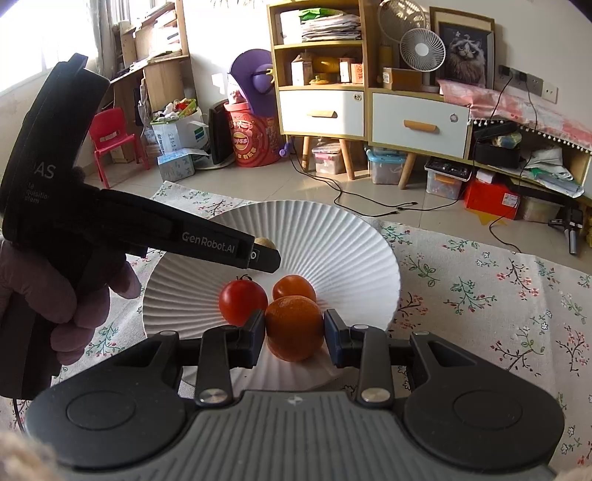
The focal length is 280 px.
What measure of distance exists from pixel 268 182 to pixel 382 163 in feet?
1.632

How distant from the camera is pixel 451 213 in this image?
903 millimetres

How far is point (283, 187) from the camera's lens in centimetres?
114.4

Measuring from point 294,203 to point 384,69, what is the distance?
2.746 ft

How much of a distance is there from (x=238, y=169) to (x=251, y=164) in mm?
74

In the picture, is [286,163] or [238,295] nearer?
[238,295]

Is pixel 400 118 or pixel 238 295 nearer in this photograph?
pixel 238 295

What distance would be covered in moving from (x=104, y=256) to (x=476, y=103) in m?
1.039

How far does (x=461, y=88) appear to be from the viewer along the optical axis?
2.348 feet

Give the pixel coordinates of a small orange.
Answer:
[294,289]

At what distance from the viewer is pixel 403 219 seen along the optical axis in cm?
89.4

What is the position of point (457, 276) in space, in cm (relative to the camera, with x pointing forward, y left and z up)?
(23.9, -16.2, -2.4)

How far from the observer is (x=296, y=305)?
140 mm

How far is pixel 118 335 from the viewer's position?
22.0 cm

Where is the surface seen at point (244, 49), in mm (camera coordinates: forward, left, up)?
(1179, 267, 1092)

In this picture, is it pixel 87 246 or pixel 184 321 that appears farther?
pixel 184 321

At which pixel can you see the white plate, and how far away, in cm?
(352, 252), 24.0 cm

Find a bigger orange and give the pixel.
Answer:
(294, 328)

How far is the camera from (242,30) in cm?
109.8

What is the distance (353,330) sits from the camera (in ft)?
0.337
